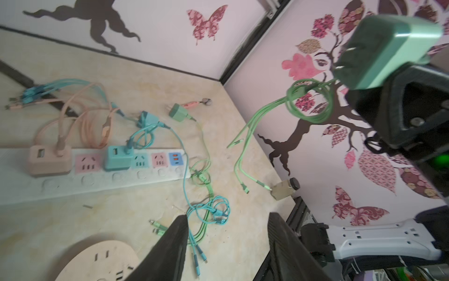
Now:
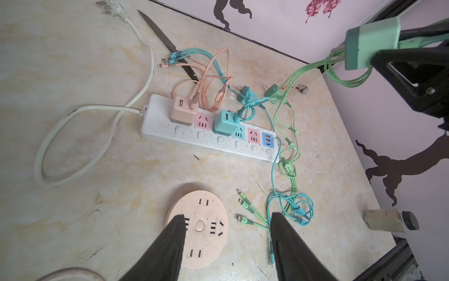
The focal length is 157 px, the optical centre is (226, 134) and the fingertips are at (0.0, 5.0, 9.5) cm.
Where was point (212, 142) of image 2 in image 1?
[105, 182]
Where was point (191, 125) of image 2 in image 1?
[70, 172]
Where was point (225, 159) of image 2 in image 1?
[129, 194]
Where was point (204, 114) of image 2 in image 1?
[89, 154]
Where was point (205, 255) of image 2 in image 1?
out of view
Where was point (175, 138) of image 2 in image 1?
[45, 196]
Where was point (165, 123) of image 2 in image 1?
[23, 182]
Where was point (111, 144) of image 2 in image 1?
out of view
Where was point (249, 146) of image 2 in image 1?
[155, 172]
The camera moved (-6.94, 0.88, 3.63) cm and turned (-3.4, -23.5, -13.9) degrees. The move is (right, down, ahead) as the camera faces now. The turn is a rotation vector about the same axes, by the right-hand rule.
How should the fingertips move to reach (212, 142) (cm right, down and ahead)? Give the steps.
In image 1: (105, 182)
Lens distortion: small
Corrected for the turn = (105, 182) rotated by (3.4, 23.5, 13.9) degrees = (182, 146)
Parallax in x = 182 - 212 = -30 px
Pixels from centre = 182 - 226 = -44 px
Depth = (focal length * move right - pixels from centre * move ahead) / parallax = (157 * (-6.94) - (-44) * 3.63) / (-30) = (-1089.58 - (-159.72)) / (-30) = -929.86 / (-30) = 31.0 cm
Right of the camera: about -2.7 cm
Down from the camera: about 1.3 cm
From the fingertips = (right, down, depth) - fingertips = (-2.7, 1.3, 31.0) - (0.0, 5.0, 9.5) = (-2.7, -3.7, 21.5) cm
Would closing now pinch that exact spot? no
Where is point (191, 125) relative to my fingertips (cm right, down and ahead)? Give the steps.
In image 1: (70, 172)
Lens distortion: small
Corrected for the turn = (70, 172) rotated by (3.4, 23.5, 13.9) degrees = (163, 132)
Parallax in x = 163 - 191 = -28 px
Pixels from centre = 163 - 226 = -63 px
Depth = (focal length * move right - pixels from centre * move ahead) / parallax = (157 * (-6.94) - (-63) * 3.63) / (-28) = (-1089.58 - (-228.69)) / (-28) = -860.89 / (-28) = 30.7 cm
Right of the camera = (x - centre x) * depth / focal length = (191 - 226) * 30.7 / 157 = -6.8 cm
Down from the camera = (y - centre y) * depth / focal length = (125 - 134) * 30.7 / 157 = -1.8 cm
From the fingertips = (right, down, depth) - fingertips = (-6.8, -1.8, 30.7) - (0.0, 5.0, 9.5) = (-6.8, -6.8, 21.2) cm
Would closing now pinch that exact spot? no
